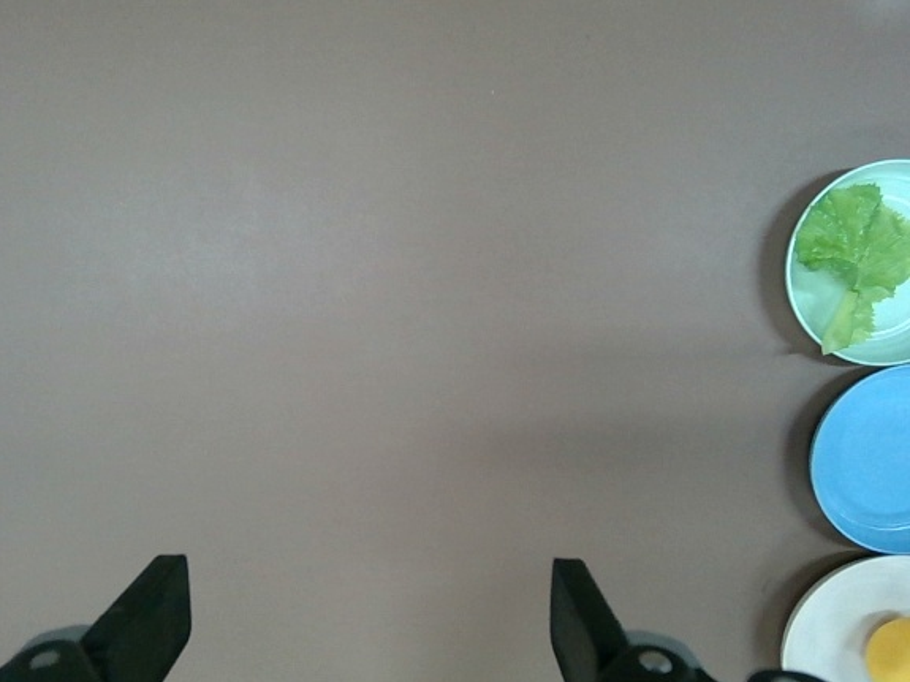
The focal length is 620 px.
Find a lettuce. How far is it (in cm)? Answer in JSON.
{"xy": [856, 260], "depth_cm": 59.5}
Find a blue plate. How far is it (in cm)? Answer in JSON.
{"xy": [866, 458], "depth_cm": 63.0}
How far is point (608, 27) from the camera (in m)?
0.596
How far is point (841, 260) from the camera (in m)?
0.595
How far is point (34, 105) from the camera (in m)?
0.619
